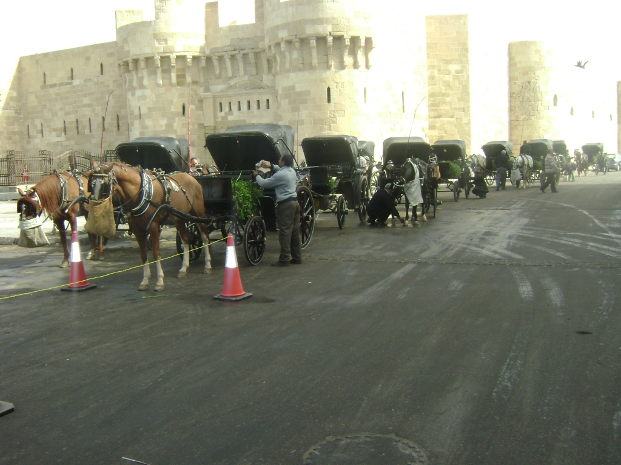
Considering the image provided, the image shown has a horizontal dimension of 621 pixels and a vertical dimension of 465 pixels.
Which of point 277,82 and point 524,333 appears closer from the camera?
point 524,333

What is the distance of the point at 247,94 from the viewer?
30828 mm

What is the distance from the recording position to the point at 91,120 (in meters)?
36.0

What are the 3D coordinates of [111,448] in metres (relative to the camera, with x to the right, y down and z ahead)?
(-1.01, 1.10, 3.34)

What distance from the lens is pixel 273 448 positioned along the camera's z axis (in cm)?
329

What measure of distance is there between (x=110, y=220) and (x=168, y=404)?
4.27 m

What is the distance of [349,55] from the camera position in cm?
2786

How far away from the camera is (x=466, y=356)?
463 centimetres

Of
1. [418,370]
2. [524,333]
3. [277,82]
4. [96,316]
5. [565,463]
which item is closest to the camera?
[565,463]

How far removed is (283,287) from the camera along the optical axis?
753cm

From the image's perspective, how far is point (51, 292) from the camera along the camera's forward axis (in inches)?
302

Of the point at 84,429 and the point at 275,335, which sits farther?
the point at 275,335

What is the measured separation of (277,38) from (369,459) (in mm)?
26602

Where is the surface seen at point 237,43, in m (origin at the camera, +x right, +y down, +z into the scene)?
(-3.43, -8.88, 30.89)

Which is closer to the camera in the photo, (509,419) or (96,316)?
(509,419)

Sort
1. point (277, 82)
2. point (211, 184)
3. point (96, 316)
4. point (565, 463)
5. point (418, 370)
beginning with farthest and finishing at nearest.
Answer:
1. point (277, 82)
2. point (211, 184)
3. point (96, 316)
4. point (418, 370)
5. point (565, 463)

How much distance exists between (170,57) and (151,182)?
24865 millimetres

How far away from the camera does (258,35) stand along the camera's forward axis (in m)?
30.5

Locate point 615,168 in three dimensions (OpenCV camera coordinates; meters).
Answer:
(20.94, -4.40, 45.28)

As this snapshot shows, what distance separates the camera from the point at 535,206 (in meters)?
17.2

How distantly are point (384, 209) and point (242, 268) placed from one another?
17.6 ft

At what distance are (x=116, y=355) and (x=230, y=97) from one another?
2739cm

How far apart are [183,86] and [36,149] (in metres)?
12.4
